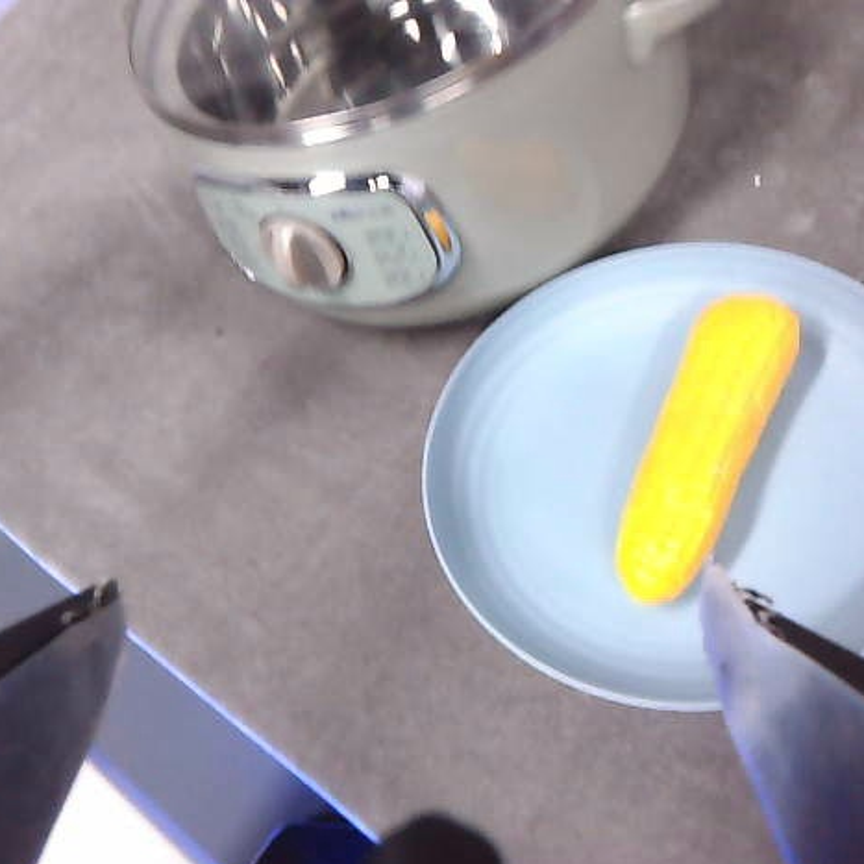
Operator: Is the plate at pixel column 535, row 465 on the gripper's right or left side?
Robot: Right.
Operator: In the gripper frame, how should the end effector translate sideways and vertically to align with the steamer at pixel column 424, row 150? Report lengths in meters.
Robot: 0.002 m to the right and 0.061 m up.
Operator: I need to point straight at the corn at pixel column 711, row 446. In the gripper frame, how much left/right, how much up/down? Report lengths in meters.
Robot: 0.106 m to the right and 0.039 m down.
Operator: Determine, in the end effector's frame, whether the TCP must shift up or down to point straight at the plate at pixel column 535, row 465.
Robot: Down.
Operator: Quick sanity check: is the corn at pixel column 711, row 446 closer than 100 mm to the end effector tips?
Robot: No.
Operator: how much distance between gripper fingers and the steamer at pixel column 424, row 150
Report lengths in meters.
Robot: ~0.222 m.
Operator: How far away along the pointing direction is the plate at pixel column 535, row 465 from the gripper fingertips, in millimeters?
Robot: ~217 mm.
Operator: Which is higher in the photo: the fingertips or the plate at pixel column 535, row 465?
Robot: The plate at pixel column 535, row 465.
